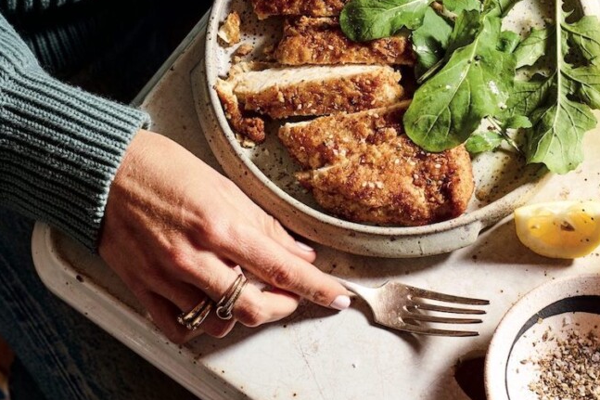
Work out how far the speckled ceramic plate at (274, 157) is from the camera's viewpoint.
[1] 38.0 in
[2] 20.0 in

[1]

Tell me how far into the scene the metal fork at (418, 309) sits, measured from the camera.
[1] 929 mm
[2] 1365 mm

[1]

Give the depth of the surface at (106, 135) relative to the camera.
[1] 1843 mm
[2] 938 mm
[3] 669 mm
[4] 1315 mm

[2]

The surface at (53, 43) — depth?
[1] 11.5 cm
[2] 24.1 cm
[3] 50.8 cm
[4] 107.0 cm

[4]

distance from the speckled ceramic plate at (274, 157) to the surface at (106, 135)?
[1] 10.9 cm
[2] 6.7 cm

[1]

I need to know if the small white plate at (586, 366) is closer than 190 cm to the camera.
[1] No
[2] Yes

[2]

